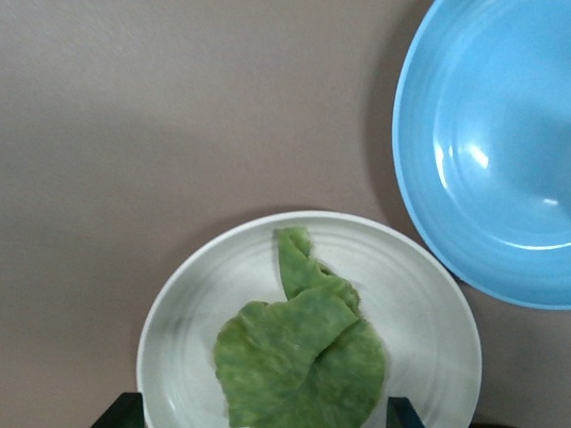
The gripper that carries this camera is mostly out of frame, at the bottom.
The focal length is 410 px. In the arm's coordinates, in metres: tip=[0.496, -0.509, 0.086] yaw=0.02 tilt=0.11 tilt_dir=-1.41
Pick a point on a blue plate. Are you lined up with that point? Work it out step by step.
Blue plate: pixel (512, 109)
Spot straight below the gripper: (271, 344)
Gap right in the image ≈ 0.136 m
Gap up in the image ≈ 0.127 m
Image right, in the arm's axes = (cos(yaw), sin(yaw)) = (cos(0.02), sin(0.02)) = (1.000, 0.020)
Image up, in the arm's axes = (-sin(yaw), cos(yaw)) = (-0.020, 1.000)
Move = gap right × image right + gap up × image up = 0.136 × (1.000, 0.020) + 0.127 × (-0.020, 1.000) = (0.133, 0.130) m
Goal = tip + move = (0.496, -0.509) + (0.133, 0.130) = (0.629, -0.379) m
Distance to move = √(0.133² + 0.130²) = 0.186 m
Lined up (within 0.02 m)? 0.186 ≥ 0.02, so no
